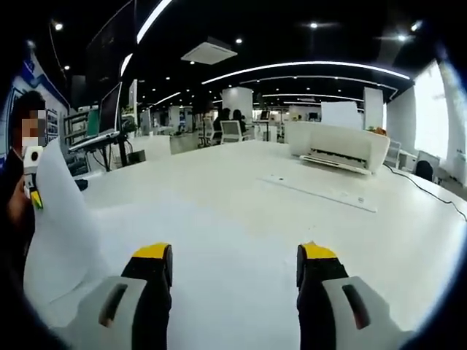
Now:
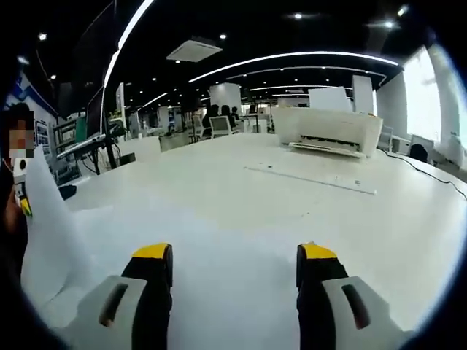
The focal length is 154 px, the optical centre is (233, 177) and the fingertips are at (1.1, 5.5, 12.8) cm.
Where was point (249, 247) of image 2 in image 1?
[255, 255]
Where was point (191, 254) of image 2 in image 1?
[193, 257]
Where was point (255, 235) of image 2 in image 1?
[261, 245]
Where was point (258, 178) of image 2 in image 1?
[267, 189]
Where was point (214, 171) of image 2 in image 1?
[224, 179]
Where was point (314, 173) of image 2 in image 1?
[321, 188]
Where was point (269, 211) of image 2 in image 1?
[276, 222]
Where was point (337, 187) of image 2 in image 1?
[341, 203]
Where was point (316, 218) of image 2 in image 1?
[320, 232]
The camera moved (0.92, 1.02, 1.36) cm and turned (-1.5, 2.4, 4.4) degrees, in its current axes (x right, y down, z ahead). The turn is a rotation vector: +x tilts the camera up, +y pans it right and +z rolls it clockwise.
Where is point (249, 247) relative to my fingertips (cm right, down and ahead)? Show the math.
Match in image 1: (255, 255)
Lens distortion: small
With the camera's turn undone = (255, 255) rotated by (1.5, -2.4, -4.4) degrees = (254, 248)
Shift in x = 254 − 249 = 5 px, too small to triangulate
Depth by eye ≈ 14.1 cm
Right of the camera ≈ 1.5 cm
Down from the camera ≈ 7.0 cm
From the fingertips = (right, down, depth) − fingertips = (1.5, 7.0, 14.1) − (1.1, 5.5, 12.8) = (0.4, 1.5, 1.3) cm
Between the fingers? maybe
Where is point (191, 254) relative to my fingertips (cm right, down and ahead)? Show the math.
Match in image 1: (193, 257)
Lens distortion: too large to triangulate
Depth by eye ≈ 13.4 cm
Right of the camera ≈ -4.2 cm
Down from the camera ≈ 7.7 cm
From the fingertips = (right, down, depth) − fingertips = (-4.2, 7.7, 13.4) − (1.1, 5.5, 12.8) = (-5.3, 2.2, 0.6) cm
Between the fingers? no
